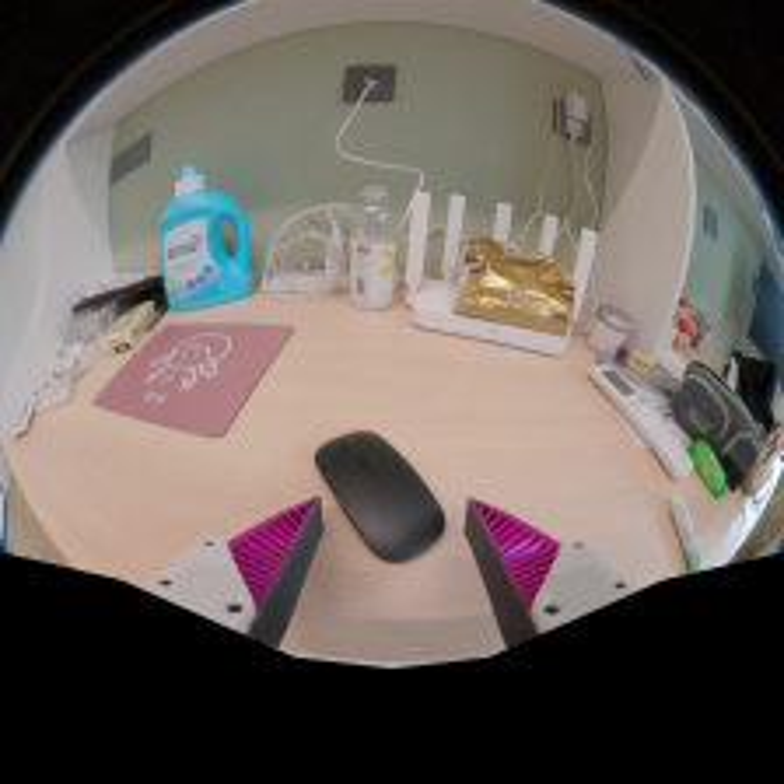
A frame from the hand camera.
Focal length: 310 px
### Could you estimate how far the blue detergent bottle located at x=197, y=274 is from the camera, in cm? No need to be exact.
42 cm.

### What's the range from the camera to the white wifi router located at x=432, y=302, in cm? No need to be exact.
41 cm.

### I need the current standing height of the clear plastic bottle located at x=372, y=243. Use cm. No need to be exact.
17 cm.

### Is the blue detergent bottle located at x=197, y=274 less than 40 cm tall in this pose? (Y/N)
Y.

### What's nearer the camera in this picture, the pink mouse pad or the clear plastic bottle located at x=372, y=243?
The pink mouse pad.

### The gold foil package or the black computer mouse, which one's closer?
The black computer mouse.

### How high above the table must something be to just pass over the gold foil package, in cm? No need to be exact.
12 cm.

